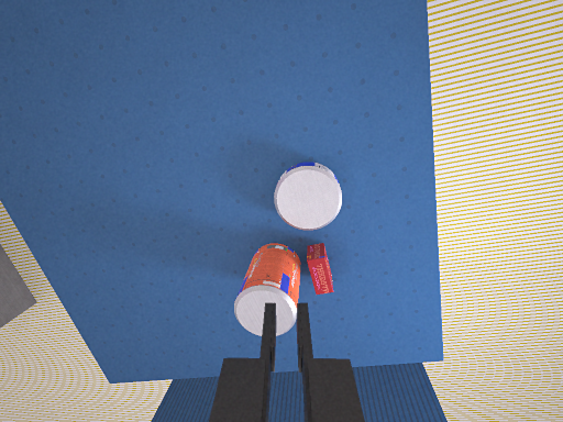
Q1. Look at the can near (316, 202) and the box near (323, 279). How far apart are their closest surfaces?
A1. 3.6 centimeters

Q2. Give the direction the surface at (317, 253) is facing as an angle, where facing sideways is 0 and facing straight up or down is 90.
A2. 1°

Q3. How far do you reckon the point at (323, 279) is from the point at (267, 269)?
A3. 8.4 centimeters

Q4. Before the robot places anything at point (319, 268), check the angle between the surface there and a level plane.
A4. 0°

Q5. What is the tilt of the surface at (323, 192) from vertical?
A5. 90°

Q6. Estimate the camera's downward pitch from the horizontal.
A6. 68°

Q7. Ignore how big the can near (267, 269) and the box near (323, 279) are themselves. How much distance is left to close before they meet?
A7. 1.6 centimeters

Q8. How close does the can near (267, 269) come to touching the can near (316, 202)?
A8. 4.3 centimeters

